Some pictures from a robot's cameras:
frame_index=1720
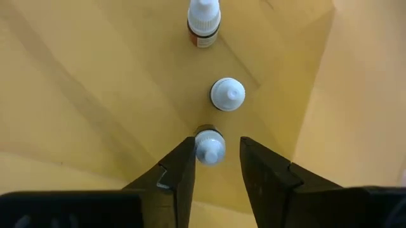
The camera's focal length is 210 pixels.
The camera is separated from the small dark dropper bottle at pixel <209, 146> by 102 mm.
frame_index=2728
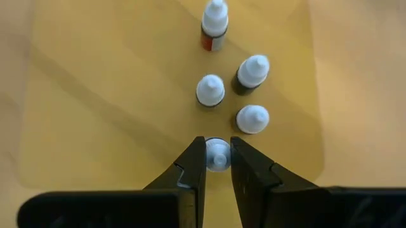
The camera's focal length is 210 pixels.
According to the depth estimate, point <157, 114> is 161 mm from the camera.
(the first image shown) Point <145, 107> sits 144 mm from the camera.
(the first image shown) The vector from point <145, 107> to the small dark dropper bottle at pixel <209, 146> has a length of 64 mm.
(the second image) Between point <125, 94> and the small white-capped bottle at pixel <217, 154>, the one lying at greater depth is point <125, 94>.
